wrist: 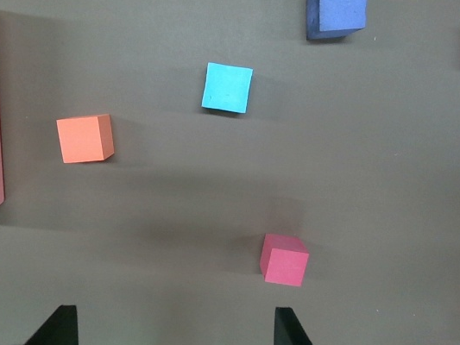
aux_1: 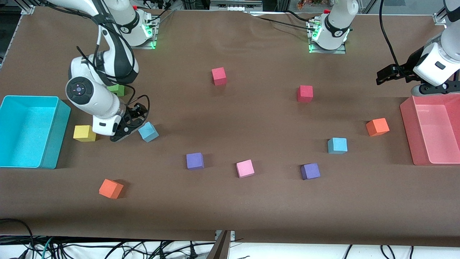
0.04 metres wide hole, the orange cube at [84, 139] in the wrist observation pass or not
No

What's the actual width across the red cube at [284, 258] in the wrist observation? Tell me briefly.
Roughly 0.07 metres.

